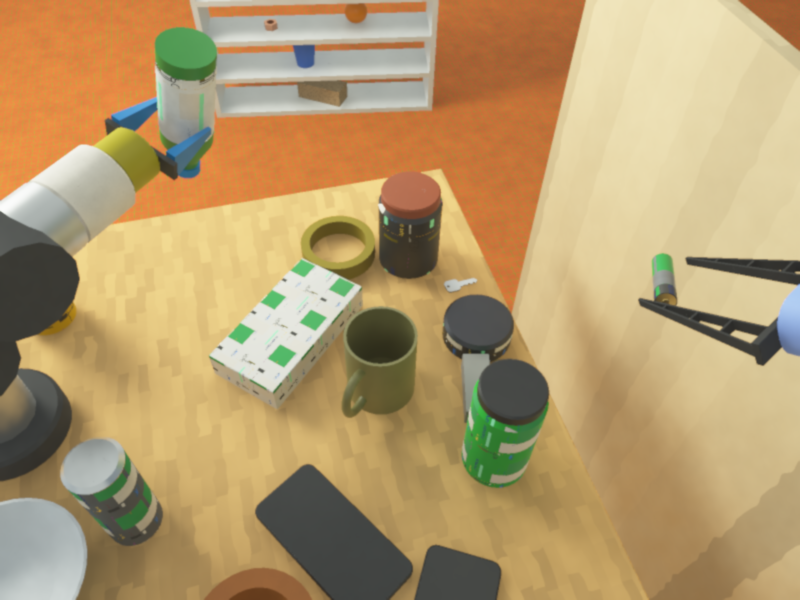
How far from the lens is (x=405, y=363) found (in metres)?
0.688

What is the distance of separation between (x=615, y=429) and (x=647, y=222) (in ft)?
1.195

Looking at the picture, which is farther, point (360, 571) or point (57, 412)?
point (57, 412)

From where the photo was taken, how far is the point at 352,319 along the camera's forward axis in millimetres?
711

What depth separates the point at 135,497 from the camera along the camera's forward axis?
600 mm

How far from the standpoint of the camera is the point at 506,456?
2.082 ft

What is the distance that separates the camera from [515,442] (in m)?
0.613

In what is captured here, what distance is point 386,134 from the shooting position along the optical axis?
223.9 centimetres

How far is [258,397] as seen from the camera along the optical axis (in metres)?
0.757

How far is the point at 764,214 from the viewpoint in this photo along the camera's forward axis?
2.119ft

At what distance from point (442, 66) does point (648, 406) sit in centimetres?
189.3

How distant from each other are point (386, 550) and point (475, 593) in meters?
0.093

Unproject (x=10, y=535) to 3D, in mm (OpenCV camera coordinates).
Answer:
(-378, 228, 642)

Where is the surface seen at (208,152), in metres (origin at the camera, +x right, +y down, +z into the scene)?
(-0.625, -0.482, 2.164)

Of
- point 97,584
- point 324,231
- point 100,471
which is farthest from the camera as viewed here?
point 324,231

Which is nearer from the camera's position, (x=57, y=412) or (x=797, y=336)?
(x=797, y=336)

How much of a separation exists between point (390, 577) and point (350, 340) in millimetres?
245
